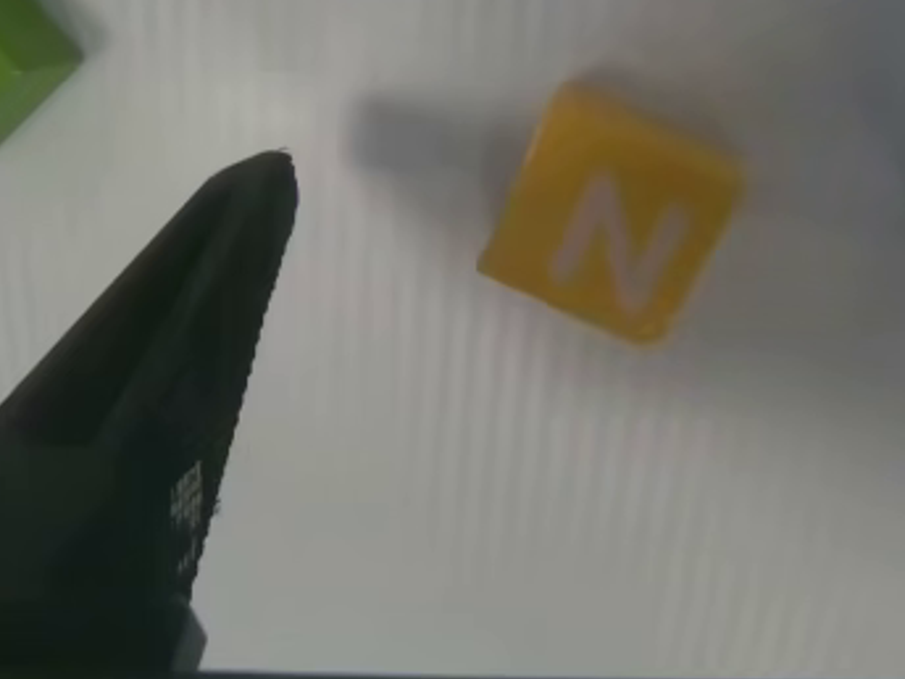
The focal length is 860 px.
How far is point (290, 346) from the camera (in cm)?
15.3
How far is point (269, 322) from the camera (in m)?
0.152
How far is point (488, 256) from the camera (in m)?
0.126
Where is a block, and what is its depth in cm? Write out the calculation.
Pixel: (627, 190)
Opposite edges: (522, 174), (702, 260)
Size in the image = sqrt((702 - 522)**2 + (260 - 174)**2) = 199 px
True size ~ 2.8 cm
Distance = focal length * true size / size in the image = 860 * 2.8 / 199 = 12.1 cm
